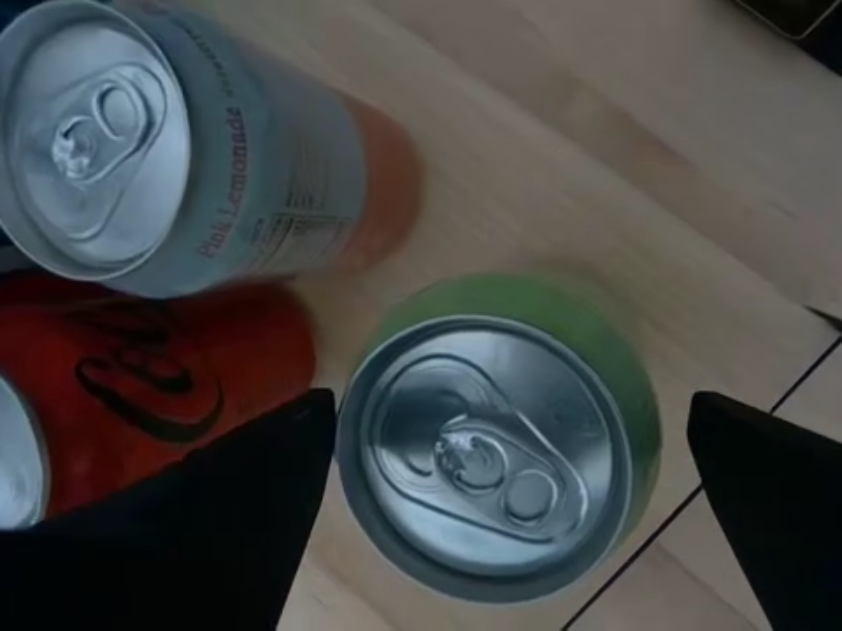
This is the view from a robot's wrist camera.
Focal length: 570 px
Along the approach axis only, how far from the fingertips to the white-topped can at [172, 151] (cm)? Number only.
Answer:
1.8
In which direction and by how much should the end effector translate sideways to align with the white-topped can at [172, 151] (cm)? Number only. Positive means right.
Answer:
-6.7
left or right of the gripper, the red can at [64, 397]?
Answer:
left
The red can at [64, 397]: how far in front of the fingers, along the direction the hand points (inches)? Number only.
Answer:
0.9
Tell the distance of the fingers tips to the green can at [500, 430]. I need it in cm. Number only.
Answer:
1.1
